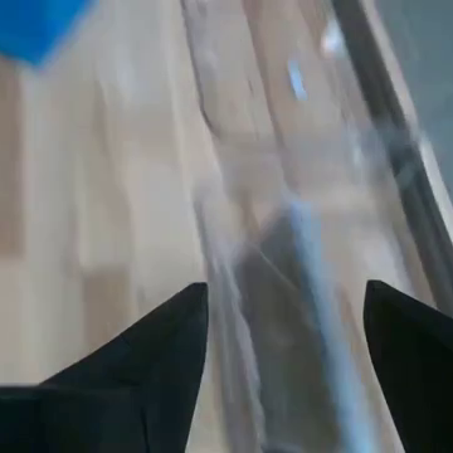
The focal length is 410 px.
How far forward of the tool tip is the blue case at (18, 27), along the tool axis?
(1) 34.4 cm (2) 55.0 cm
1
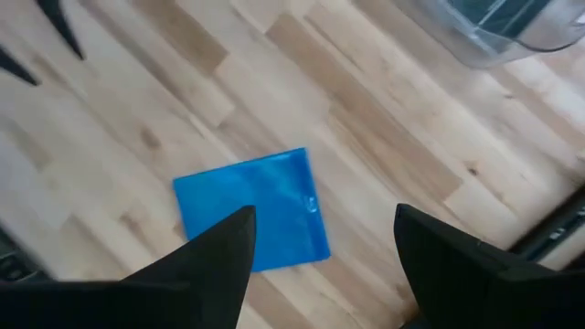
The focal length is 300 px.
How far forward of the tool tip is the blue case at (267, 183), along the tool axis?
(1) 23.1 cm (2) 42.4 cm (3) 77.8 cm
1
